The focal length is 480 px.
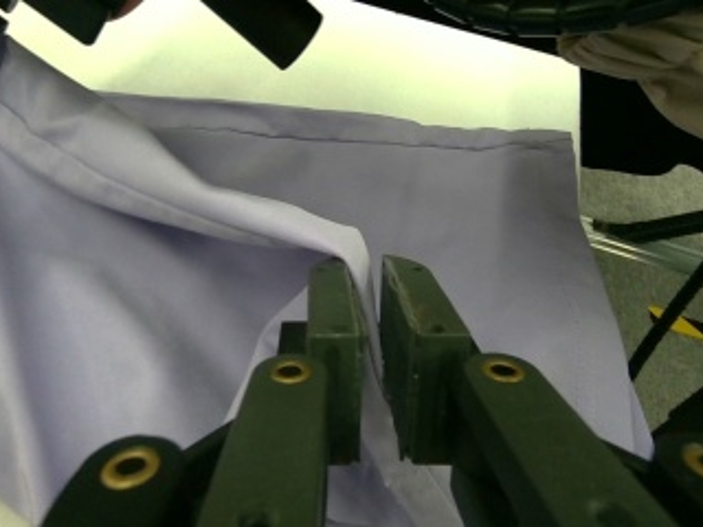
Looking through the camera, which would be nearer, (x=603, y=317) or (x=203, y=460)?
(x=203, y=460)

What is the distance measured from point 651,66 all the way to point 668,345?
1.133 m

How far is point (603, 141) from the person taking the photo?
113.3 cm

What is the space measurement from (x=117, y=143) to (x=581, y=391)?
191 millimetres

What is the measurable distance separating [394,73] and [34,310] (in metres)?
0.233

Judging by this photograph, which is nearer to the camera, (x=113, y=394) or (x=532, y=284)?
(x=113, y=394)

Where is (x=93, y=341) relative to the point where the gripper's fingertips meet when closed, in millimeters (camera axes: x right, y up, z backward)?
(-90, -18, -40)

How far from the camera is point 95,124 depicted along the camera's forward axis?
17.0 cm

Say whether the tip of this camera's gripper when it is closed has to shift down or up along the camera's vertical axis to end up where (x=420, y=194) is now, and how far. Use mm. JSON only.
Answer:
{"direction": "up", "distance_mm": 40}

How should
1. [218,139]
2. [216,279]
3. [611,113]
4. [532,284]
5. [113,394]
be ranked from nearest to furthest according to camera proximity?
[113,394], [216,279], [532,284], [218,139], [611,113]

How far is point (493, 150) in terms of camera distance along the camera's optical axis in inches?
9.34

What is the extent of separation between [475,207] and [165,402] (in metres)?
0.152

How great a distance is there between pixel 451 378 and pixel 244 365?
0.331ft

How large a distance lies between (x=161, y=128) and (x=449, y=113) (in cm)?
15.9

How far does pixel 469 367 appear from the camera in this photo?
2.83 inches

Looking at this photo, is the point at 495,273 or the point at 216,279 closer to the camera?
the point at 216,279

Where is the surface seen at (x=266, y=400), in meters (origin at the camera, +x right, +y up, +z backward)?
(-0.012, -0.019, -0.064)

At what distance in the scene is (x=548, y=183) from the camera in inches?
8.98

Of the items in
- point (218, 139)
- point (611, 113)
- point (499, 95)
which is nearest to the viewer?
point (218, 139)

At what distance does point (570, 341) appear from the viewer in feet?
0.613

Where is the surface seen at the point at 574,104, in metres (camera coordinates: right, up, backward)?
(0.137, 0.098, -0.301)

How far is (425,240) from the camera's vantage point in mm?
210

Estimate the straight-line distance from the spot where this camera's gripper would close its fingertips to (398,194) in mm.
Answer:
116

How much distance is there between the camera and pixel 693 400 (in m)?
0.359

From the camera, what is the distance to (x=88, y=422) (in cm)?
13.5

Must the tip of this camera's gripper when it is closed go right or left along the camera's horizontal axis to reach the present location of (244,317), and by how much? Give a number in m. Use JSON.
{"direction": "left", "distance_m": 0.042}

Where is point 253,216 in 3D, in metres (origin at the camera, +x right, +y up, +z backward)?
(-0.032, 0.015, -0.153)
